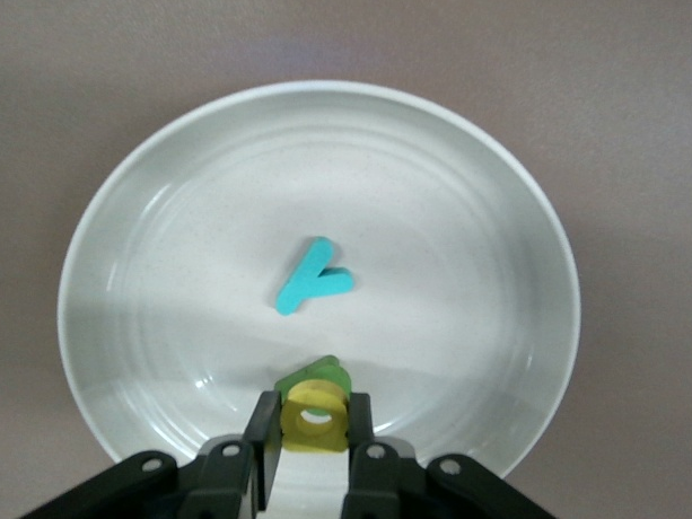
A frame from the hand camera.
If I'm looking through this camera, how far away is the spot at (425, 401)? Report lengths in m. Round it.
0.20 metres
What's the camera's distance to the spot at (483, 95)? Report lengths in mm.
165 millimetres
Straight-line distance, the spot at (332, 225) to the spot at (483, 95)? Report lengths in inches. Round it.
3 inches
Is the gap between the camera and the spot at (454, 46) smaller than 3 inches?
no
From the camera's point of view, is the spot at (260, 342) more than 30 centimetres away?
no
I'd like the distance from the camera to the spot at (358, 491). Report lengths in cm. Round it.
10 centimetres
